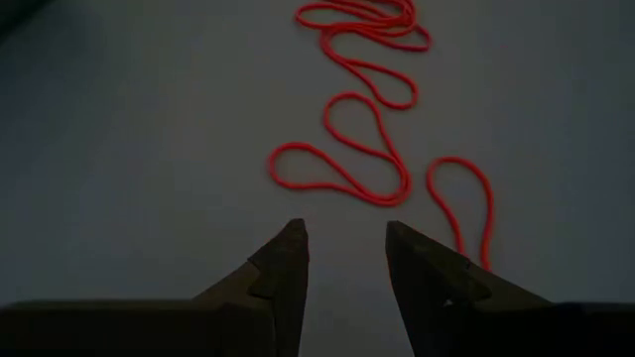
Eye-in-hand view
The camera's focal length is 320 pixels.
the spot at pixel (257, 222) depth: 161 millimeters
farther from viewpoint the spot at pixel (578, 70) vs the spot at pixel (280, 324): the spot at pixel (578, 70)
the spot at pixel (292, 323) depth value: 78 millimeters
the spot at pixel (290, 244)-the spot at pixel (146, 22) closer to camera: the spot at pixel (290, 244)
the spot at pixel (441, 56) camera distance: 226 millimeters
